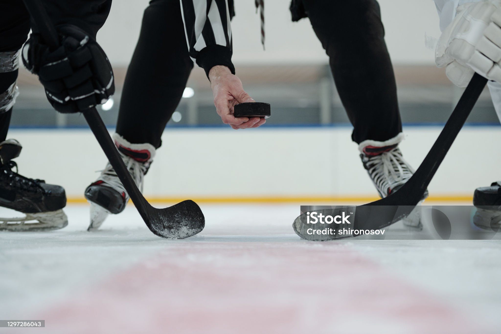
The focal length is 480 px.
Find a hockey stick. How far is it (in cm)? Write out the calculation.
Position in the image: (407, 191)
Edge pixels: (312, 240), (486, 82)
Size in pixels = sqrt((486 - 312)**2 + (240 - 82)**2) = 235 px
True size ~ 46.9 cm
Distance = focal length * true size / size in pixels = 480 * 46.9 / 235 = 95.8 cm
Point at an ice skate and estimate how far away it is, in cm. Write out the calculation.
Position in the image: (111, 184)
Edge pixels: (88, 230), (146, 143)
Size in pixels = sqrt((146 - 88)**2 + (230 - 143)**2) = 105 px
True size ~ 27.8 cm
Distance = focal length * true size / size in pixels = 480 * 27.8 / 105 = 127.1 cm
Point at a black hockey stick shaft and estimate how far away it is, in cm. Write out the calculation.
Position in the image: (443, 142)
Edge pixels: (405, 204), (482, 77)
Size in pixels = sqrt((482 - 405)**2 + (204 - 77)**2) = 149 px
True size ~ 29.5 cm
Distance = focal length * true size / size in pixels = 480 * 29.5 / 149 = 95.0 cm
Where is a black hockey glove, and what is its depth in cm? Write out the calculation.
Position in the image: (70, 69)
Edge pixels: (30, 35), (107, 99)
Size in pixels = sqrt((107 - 30)**2 + (99 - 35)**2) = 100 px
True size ~ 19.2 cm
Distance = focal length * true size / size in pixels = 480 * 19.2 / 100 = 92.2 cm
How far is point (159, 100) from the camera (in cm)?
138.6
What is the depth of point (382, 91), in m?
1.32
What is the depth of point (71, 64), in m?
0.92
